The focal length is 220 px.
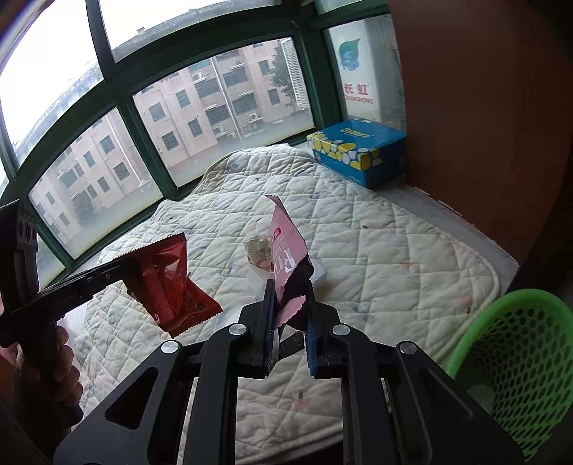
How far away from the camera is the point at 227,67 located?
0.54 metres

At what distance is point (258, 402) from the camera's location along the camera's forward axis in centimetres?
19.6

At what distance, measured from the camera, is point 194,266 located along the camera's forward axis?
1.320 ft

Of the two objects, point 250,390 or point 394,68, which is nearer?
point 250,390

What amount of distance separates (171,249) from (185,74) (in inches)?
24.31

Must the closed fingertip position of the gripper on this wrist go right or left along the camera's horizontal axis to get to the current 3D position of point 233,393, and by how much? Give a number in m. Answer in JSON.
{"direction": "left", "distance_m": 0.018}

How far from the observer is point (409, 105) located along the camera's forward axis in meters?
0.30

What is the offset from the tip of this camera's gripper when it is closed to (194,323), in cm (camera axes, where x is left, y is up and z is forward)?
(9.0, -5.0, 5.2)

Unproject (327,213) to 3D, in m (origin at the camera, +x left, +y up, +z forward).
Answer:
(-0.072, 0.034, 0.407)

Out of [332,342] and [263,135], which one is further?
[263,135]

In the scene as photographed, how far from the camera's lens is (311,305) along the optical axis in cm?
9.3

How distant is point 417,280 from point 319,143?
0.38 m

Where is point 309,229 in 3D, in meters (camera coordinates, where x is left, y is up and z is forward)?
(-0.037, 0.004, 0.392)

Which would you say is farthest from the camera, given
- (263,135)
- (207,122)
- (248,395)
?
(263,135)

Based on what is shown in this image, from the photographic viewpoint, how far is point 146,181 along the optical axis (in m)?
0.63

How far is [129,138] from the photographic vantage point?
20.68 inches

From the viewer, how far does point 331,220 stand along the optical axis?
391mm

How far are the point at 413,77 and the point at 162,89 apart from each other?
667mm

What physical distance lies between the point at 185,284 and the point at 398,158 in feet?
1.49

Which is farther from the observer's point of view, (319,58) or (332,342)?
(319,58)

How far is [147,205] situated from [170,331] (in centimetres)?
67.9

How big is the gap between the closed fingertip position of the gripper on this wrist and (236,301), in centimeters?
21.7

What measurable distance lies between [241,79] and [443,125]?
2.006 feet

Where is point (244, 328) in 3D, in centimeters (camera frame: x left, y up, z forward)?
(1.7, -3.7, 7.8)

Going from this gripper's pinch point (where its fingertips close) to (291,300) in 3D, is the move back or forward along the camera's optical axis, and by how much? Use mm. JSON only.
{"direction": "back", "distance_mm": 29}

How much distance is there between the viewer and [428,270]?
0.26 meters

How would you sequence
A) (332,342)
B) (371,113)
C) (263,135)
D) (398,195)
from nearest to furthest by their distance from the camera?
1. (332,342)
2. (398,195)
3. (263,135)
4. (371,113)
